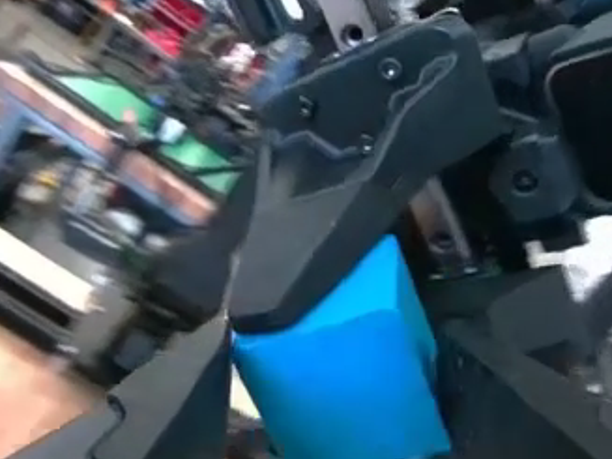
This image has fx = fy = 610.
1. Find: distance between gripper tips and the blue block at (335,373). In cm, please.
approximately 0.6 centimeters
